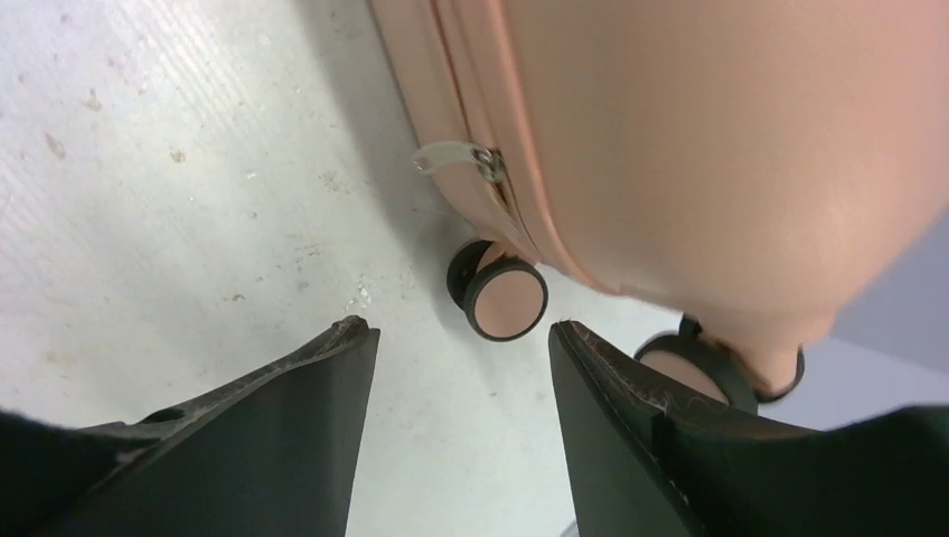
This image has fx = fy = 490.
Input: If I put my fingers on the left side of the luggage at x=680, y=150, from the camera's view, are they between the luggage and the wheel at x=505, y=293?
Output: Yes
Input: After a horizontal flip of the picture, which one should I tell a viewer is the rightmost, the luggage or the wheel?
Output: The wheel
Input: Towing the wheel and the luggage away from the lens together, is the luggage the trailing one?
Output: Yes
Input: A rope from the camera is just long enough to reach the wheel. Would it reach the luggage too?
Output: Yes
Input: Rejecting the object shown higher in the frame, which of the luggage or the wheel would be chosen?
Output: The wheel
